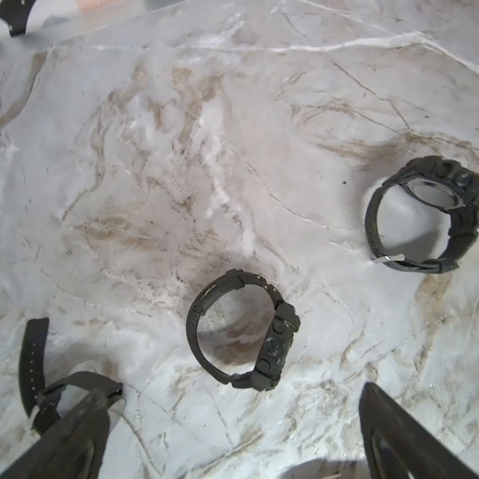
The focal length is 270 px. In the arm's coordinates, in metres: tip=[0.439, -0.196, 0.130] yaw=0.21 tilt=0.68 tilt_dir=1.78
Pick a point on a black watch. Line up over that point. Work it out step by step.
Black watch: pixel (242, 331)
Going straight down, the gripper lands at: (227, 351)
Gap right in the picture ~ 0.012 m
Gap up in the picture ~ 0.014 m
Picture right, in the arm's axes = (cos(yaw), sin(yaw)) = (cos(0.21), sin(0.21)) = (0.978, 0.208)
Picture up, in the arm's axes = (-sin(yaw), cos(yaw)) = (-0.208, 0.978)
Move = gap right * picture right + gap up * picture up = 0.012 * (0.978, 0.208) + 0.014 * (-0.208, 0.978) = (0.009, 0.016) m
Goal = tip + move = (0.439, -0.196) + (0.009, 0.016) = (0.448, -0.180) m
Distance to move = sqrt(0.009**2 + 0.016**2) = 0.018 m
Lined up to begin with (within 0.02 m)? 0.018 < 0.02, so yes
